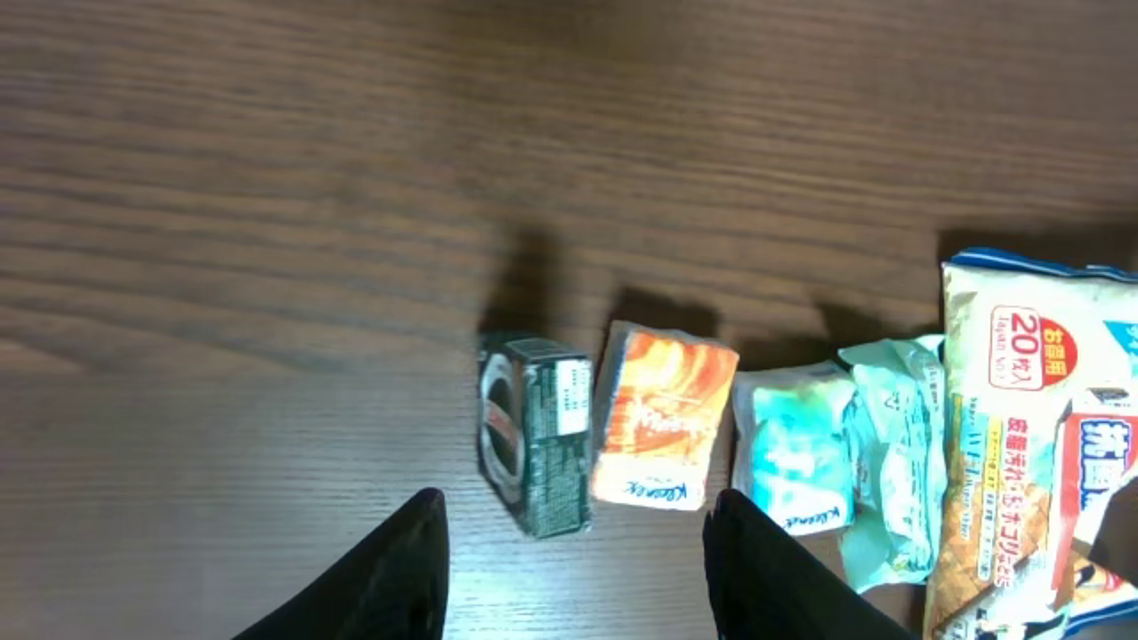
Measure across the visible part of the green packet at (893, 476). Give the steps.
Actual span ≈ 10.5 cm
Edges: (892, 340), (894, 582)
Span in pixels = √((894 - 892)² + (582 - 340)²) = 242 px
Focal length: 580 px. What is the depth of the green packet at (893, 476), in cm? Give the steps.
Depth = focal length · actual span / span in pixels = 580 · 10.5 / 242 = 25.2 cm
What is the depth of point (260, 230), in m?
0.223
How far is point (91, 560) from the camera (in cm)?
22.9
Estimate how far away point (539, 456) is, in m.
0.194
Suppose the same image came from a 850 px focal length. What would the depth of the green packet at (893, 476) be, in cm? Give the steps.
Depth = focal length · actual span / span in pixels = 850 · 10.5 / 242 = 36.9 cm
